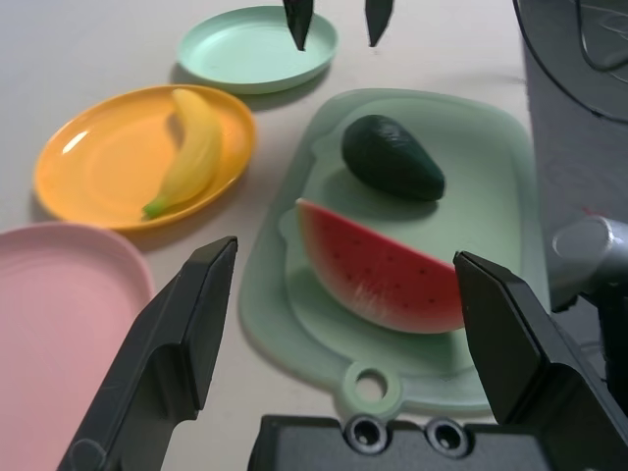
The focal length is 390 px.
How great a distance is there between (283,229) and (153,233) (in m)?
0.107

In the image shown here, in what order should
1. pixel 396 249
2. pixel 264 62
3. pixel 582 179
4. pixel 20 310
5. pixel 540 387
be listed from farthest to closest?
pixel 582 179 → pixel 264 62 → pixel 20 310 → pixel 396 249 → pixel 540 387

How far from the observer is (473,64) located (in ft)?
1.528

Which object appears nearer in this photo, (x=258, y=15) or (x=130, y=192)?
(x=130, y=192)

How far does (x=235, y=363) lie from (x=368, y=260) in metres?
0.106

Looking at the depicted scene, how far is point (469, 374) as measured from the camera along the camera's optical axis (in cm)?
23.1

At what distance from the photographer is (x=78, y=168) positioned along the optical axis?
0.363 meters

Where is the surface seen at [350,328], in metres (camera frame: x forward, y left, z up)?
(0.254, -0.024, -0.059)

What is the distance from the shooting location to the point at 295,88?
44.5 cm

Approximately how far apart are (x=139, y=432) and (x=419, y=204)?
0.944 feet

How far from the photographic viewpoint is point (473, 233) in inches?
11.97

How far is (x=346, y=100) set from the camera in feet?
1.398

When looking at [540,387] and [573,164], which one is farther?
[573,164]

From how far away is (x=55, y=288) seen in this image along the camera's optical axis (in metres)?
0.279

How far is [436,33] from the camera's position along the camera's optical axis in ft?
1.689

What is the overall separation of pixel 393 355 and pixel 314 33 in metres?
0.439

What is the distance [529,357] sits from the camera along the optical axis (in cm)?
8.2

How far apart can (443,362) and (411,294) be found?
0.051 metres

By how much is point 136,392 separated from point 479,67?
509 mm

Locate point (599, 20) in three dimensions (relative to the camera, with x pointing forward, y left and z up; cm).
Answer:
(205.8, -150.8, 115.6)

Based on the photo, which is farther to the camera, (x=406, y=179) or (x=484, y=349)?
(x=406, y=179)

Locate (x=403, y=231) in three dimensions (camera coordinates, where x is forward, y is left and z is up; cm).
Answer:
(30.9, -7.1, 0.5)

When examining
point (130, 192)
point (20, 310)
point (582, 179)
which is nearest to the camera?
point (20, 310)
